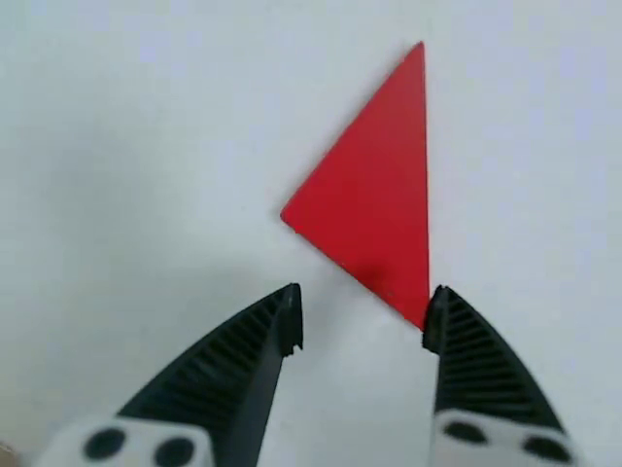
Distance between the spot at [256, 346] and the spot at [30, 431] please
Give it in centimeters.
=> 15.0 cm
Range to the spot at [488, 258], in centimeters?
=> 16.4 cm
Tell me the distance from the viewpoint to the red triangle seen at [374, 208]. Give it in centimeters.
=> 15.9 cm
distance camera the spot at [30, 431]
Give it in centimeters.
=> 18.6 cm
camera distance: the spot at [150, 77] less than the spot at [412, 307]?
=> yes
What's the distance to the spot at [256, 346] from the camera position, in centimeters?
=> 10.2 cm
